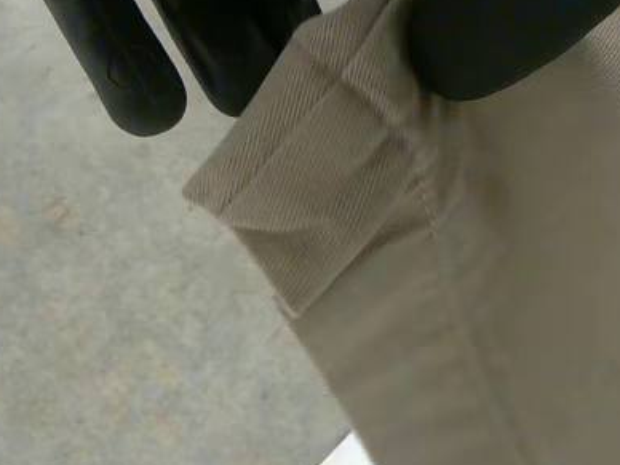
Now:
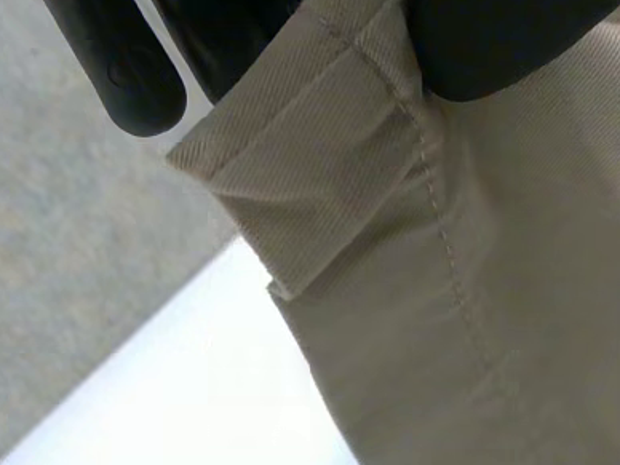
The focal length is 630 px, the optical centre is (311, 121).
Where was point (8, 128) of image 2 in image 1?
[166, 283]
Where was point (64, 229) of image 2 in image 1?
[216, 385]
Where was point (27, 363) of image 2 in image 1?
out of view
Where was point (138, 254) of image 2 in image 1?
[287, 413]
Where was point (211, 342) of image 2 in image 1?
out of view
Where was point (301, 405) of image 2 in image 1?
out of view
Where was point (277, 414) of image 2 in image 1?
out of view
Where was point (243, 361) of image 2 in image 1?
out of view
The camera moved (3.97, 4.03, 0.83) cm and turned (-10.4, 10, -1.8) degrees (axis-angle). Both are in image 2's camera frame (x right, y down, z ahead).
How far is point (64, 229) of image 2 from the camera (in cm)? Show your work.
Same point in image 1: (216, 385)
Lens distortion: small
With the camera's turn undone = (216, 385) rotated by (10.4, -10, 1.8) degrees = (102, 262)
Shift in x = 102 - 64 = 38 px
Pixels from centre = 102 - 311 = -209 px
Depth = (focal length × move right - pixels from centre × move ahead) / shift = (630 × 3.97 - (-209) × 0.83) / 38 = (2501.1 - (-173.47)) / 38 = 2674.57 / 38 = 70.4 cm
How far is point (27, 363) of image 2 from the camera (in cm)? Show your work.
Same point in image 1: out of view, so can't triangulate
Depth by eye ≈ 69.1 cm
